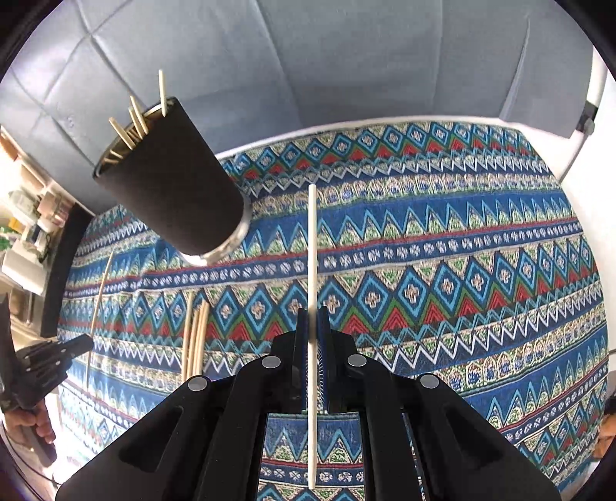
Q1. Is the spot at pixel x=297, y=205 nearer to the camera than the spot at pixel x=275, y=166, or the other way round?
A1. The spot at pixel x=297, y=205, I think.

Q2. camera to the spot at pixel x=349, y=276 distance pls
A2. It's roughly 23 centimetres from the lens.

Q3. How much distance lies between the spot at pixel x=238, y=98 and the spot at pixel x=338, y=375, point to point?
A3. Just about 33 centimetres.

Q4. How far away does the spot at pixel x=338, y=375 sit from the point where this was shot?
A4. Estimated at 7 centimetres.

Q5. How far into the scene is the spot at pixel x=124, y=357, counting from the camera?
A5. 25 centimetres.

